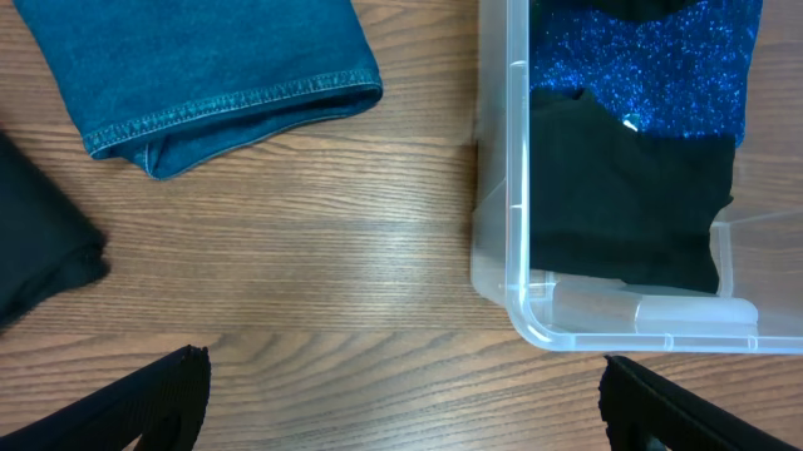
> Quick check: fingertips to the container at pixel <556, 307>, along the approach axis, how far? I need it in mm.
210
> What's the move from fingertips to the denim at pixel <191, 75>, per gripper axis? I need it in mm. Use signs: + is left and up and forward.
(147, 43, 226)
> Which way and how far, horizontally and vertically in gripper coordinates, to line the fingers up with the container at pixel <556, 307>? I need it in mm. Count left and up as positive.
(-130, -142)
